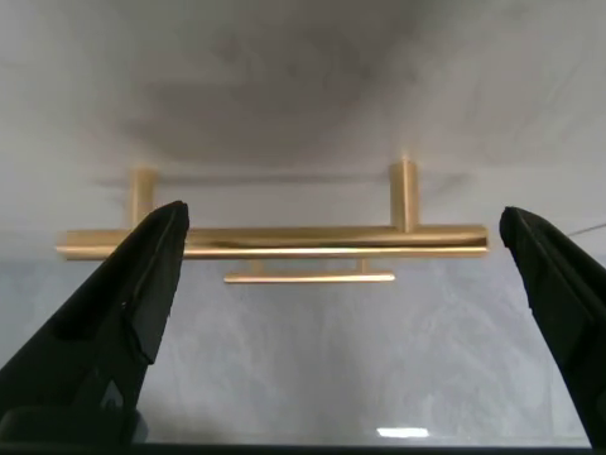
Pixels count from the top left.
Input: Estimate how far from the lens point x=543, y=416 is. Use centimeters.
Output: Roughly 50.3 centimeters.
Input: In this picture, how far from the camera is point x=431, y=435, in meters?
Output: Roughly 0.512 meters.
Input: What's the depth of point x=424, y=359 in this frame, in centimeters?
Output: Roughly 52.2 centimeters.
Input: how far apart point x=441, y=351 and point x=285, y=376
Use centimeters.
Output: Roughly 20.2 centimeters.
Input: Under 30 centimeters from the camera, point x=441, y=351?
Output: No.
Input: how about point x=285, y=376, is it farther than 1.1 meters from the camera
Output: No.
